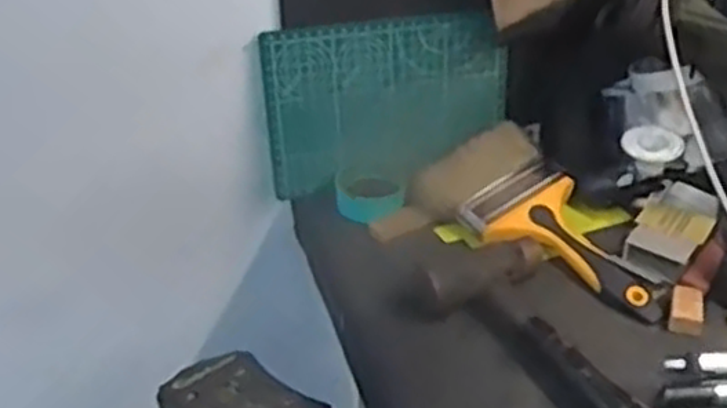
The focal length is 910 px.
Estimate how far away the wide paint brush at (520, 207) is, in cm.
75.0
